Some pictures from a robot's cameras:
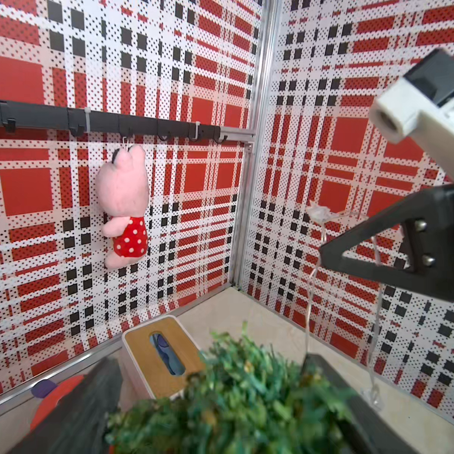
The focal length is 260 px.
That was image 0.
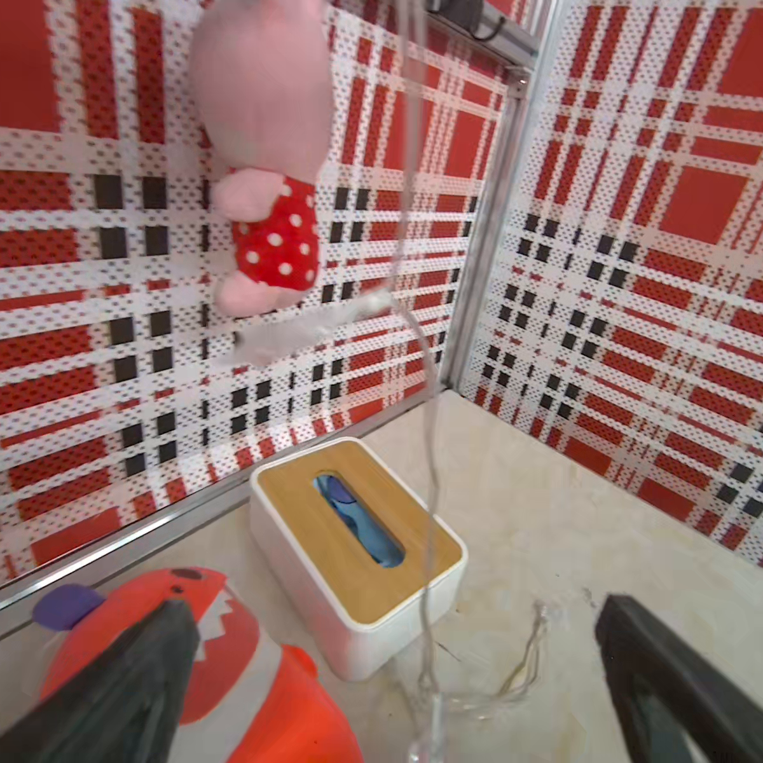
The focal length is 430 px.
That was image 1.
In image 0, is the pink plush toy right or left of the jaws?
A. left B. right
A

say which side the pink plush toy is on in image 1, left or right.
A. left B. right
A

